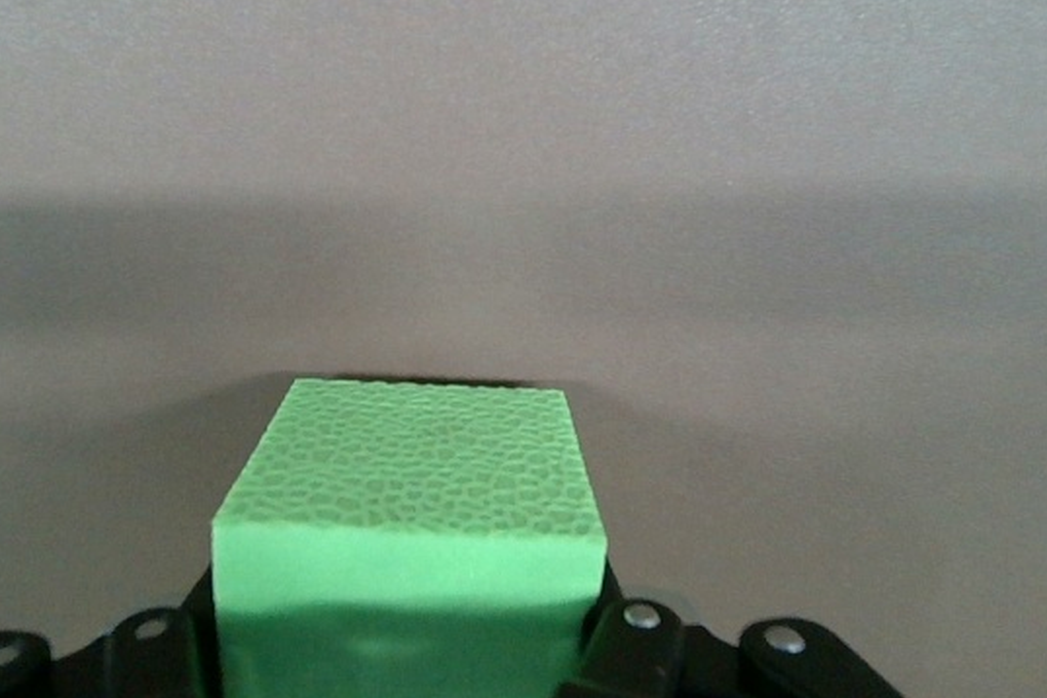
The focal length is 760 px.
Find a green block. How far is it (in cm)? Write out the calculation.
Pixel: (408, 537)
Opposite edges: (213, 555), (603, 555)
Size in pixels = 603 - 213 = 390 px
Real size ~ 5.6 cm
Depth = focal length * real size / size in pixels = 760 * 5.6 / 390 = 10.9 cm
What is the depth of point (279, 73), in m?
0.168
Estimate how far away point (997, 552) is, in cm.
19.3
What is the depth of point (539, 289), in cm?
17.8
